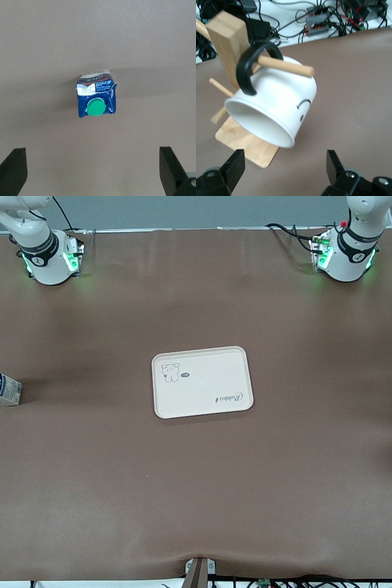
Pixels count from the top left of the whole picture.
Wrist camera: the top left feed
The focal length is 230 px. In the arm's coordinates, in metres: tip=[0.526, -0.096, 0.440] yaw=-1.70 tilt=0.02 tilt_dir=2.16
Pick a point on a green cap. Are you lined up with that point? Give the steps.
Green cap: pixel (95, 107)
Spot straight below the gripper: (102, 84)
Offset right in the image: about -0.013 m
Offset up in the image: about -0.041 m
Image right, in the arm's axes = (cos(yaw), sin(yaw)) = (cos(-1.70), sin(-1.70)) = (-0.129, -0.992)
Image up, in the arm's axes = (-sin(yaw), cos(yaw)) = (0.992, -0.129)
Move = offset right * image right + offset up * image up = -0.013 * (-0.129, -0.992) + (-0.041) * (0.992, -0.129) = (-0.039, 0.018) m
Target = tip + move = (0.526, -0.096) + (-0.039, 0.018) = (0.487, -0.078) m
Length of the move = sqrt((-0.039)^2 + 0.018^2) = 0.043 m
Lined up (within 0.02 m)? 0.043 >= 0.02, so no
